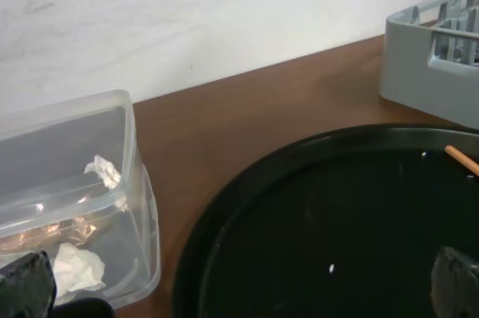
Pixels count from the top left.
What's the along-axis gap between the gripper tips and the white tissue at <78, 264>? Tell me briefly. 0.146 m along the approach axis.
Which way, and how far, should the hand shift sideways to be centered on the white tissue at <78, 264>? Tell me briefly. Best guess: 0.124 m to the left.
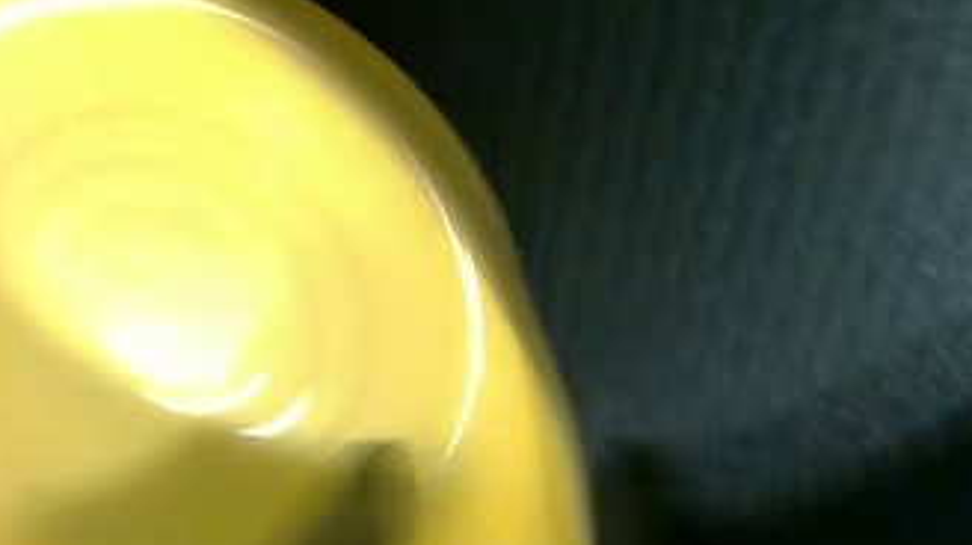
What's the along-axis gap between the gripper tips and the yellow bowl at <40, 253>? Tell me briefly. 0.040 m along the approach axis.
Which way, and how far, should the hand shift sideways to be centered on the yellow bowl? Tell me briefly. Best guess: 0.063 m to the left.
